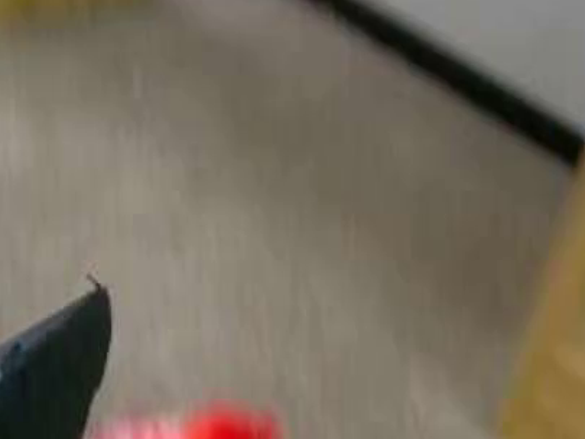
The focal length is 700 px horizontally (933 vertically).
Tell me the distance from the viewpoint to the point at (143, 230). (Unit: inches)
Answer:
It's roughly 29.1 in from the lens.
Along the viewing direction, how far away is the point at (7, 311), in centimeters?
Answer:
Roughly 60.7 cm from the viewpoint.
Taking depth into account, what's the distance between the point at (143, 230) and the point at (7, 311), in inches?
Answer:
Straight line: 6.5 in.
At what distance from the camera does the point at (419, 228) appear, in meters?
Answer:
I'd estimate 0.908 m.
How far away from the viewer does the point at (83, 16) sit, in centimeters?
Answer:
I'd say 102.3 cm.
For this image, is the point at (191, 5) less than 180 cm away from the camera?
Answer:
yes
